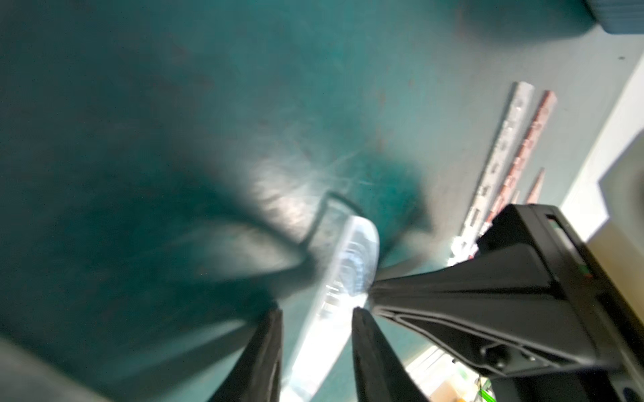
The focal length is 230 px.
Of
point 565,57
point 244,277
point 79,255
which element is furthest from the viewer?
point 565,57

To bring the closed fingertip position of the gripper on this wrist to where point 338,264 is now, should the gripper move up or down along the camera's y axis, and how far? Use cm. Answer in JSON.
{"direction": "up", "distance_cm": 2.1}

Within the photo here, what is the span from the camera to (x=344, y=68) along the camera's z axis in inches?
2.72

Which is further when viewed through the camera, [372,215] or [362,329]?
[372,215]

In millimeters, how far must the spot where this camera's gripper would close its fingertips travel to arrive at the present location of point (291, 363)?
33

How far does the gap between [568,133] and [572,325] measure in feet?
0.964

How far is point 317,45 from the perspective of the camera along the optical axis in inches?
2.44

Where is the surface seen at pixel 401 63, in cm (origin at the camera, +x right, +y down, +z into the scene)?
(3.0, -4.5, 8.1)

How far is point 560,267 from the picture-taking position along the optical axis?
103 mm

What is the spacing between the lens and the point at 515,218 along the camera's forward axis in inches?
5.07

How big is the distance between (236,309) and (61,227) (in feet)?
0.170

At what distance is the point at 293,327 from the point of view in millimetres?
100

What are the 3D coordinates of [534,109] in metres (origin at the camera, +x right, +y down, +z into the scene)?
(0.169, -0.063, 0.176)

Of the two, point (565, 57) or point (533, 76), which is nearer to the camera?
point (533, 76)

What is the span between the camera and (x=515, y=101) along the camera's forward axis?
5.94 inches

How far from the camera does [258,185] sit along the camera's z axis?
67 millimetres

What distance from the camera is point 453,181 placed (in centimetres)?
14.1

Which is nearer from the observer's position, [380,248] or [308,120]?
[308,120]

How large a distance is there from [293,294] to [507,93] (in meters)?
0.166

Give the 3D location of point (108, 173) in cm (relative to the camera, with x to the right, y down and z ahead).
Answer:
(-4.4, -0.4, 4.7)

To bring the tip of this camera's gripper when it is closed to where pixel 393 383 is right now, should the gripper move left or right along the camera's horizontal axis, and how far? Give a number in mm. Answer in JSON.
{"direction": "right", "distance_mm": 19}

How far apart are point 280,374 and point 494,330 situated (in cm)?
8.9

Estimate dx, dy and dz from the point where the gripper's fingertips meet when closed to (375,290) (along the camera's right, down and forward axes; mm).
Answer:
(29, -5, 19)

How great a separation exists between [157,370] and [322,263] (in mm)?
63

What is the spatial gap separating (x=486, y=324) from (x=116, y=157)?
0.134 m

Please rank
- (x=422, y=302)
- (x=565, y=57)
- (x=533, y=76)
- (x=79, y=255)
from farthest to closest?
(x=565, y=57), (x=533, y=76), (x=422, y=302), (x=79, y=255)

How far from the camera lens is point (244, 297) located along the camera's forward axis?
0.079 m
